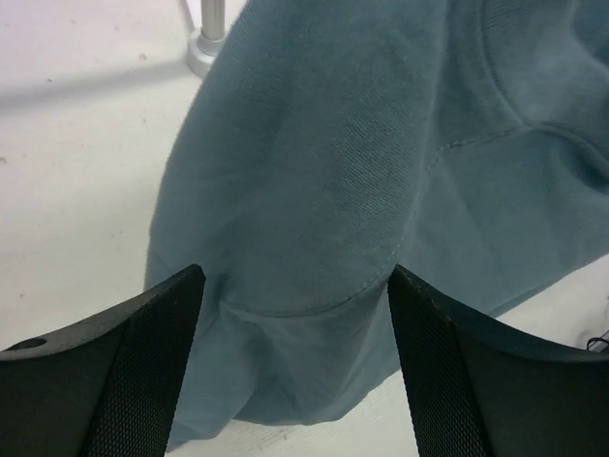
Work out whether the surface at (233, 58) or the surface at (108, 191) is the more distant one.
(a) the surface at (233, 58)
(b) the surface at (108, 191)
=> b
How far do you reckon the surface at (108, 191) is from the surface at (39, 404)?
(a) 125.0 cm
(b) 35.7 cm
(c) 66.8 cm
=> b
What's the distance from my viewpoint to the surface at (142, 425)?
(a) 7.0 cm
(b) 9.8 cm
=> b
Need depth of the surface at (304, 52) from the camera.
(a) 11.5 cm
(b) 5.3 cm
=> a
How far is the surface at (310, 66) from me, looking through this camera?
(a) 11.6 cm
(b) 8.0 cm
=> a
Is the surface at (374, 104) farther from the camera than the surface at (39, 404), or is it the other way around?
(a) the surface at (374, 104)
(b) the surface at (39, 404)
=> a
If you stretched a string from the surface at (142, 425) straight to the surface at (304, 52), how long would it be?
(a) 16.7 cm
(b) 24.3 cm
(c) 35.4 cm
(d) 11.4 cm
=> d
